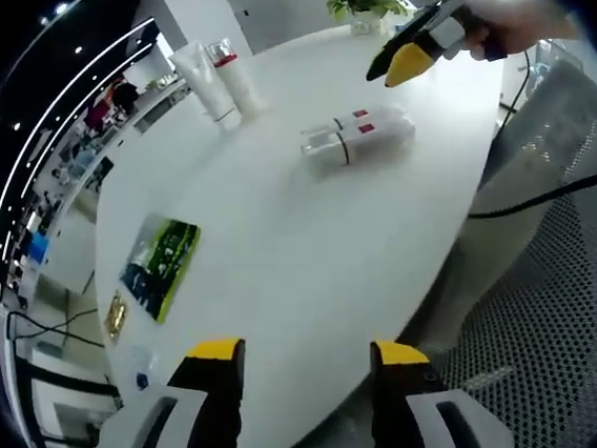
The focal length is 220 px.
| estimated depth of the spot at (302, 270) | 17.1 centimeters |
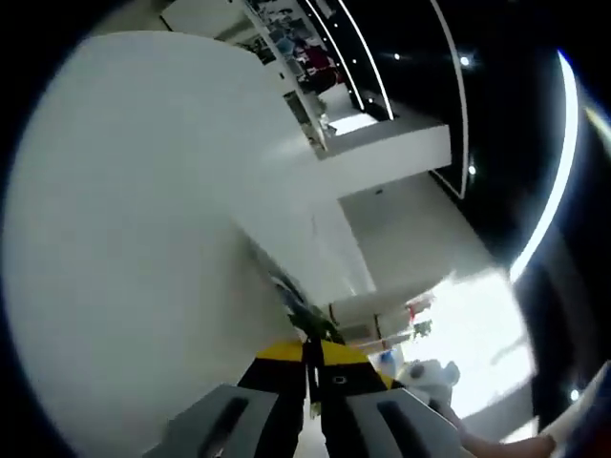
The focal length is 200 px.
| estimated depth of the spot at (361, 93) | 442.6 centimeters |
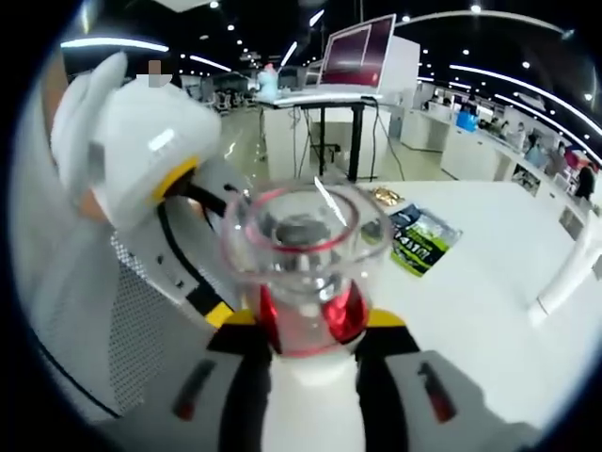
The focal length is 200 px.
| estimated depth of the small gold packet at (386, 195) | 37.4 centimeters |
